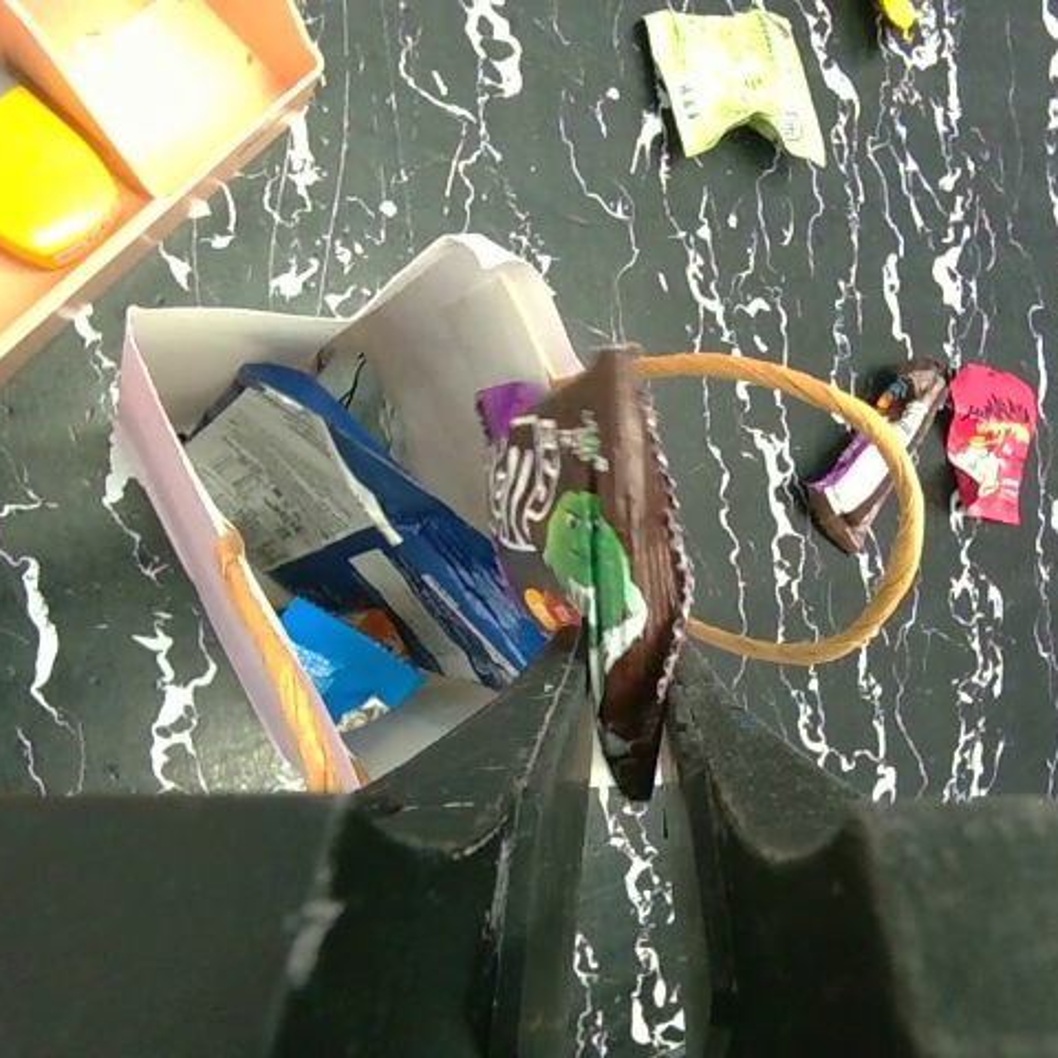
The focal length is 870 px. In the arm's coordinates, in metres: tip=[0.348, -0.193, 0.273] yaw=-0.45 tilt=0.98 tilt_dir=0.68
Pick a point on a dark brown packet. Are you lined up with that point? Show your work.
Dark brown packet: pixel (578, 457)
Going straight down, the gripper lands at: (361, 581)
Error right in the image ≈ -0.015 m, ignoring height (the point only appears right of the landing spot because of the viewpoint)
Error up in the image ≈ 0.031 m
Image right, in the arm's axes = (cos(yaw), sin(yaw)) = (cos(-0.45), sin(-0.45)) = (0.900, -0.435)
Image up, in the arm's axes = (-sin(yaw), cos(yaw)) = (0.435, 0.900)
Move = error right * image right + error up * image up = -0.015 * (0.900, -0.435) + 0.031 * (0.435, 0.900) = (0.000, 0.034) m
New position = tip + move = (0.348, -0.193) + (0.000, 0.034) = (0.348, -0.159) m
Length of the move = sqrt(0.000^2 + 0.034^2) = 0.034 m
Lined up (within 0.02 m)? 0.034 >= 0.02, so no
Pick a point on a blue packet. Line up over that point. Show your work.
Blue packet: pixel (353, 671)
Going straight down, the gripper lands at: (361, 581)
Error right in the image ≈ -0.008 m
Error up in the image ≈ -0.027 m
Image right, in the arm's axes = (cos(yaw), sin(yaw)) = (cos(-0.45), sin(-0.45)) = (0.900, -0.435)
Image up, in the arm's axes = (-sin(yaw), cos(yaw)) = (0.435, 0.900)
Move = error right * image right + error up * image up = -0.008 * (0.900, -0.435) + (-0.027) * (0.435, 0.900) = (-0.019, -0.021) m
New position = tip + move = (0.348, -0.193) + (-0.019, -0.021) = (0.329, -0.214) m
Length of the move = sqrt((-0.019)^2 + (-0.021)^2) = 0.028 m
Lined up before the move (within 0.02 m)? 0.028 >= 0.02, so no
